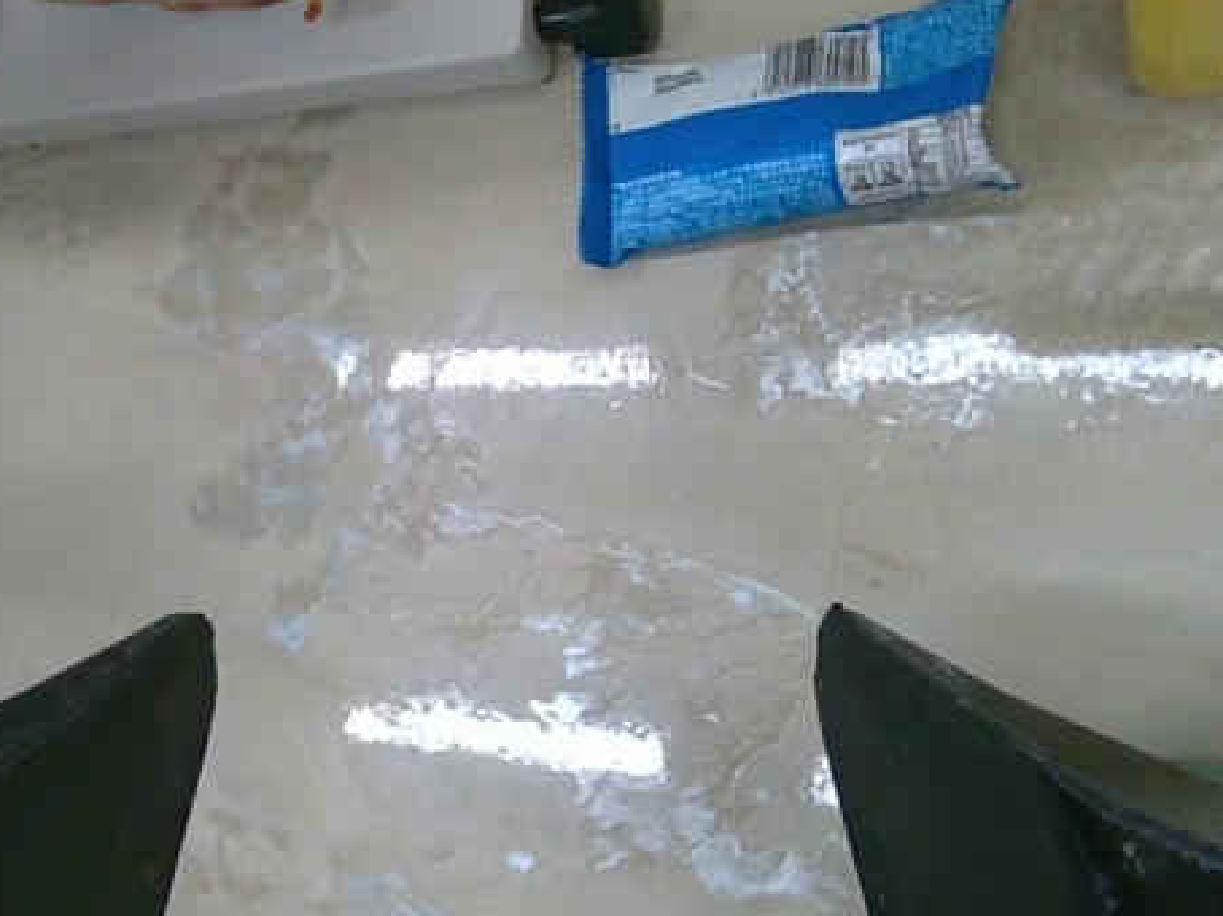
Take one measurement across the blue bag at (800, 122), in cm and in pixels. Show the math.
True size ≈ 11.1 cm
Edge pixels: (587, 164), (988, 86)
Apparent size = √((988 - 587)² + (164 - 86)²) = 409 px
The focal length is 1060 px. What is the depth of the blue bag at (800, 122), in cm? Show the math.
Depth = focal length × true size / apparent size = 1060 × 11.1 / 409 = 28.8 cm
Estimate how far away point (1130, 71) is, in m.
0.262
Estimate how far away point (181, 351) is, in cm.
40.4
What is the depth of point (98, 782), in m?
0.108
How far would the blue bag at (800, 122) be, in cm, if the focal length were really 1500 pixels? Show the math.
Depth = focal length × true size / apparent size = 1500 × 11.1 / 409 = 40.7 cm
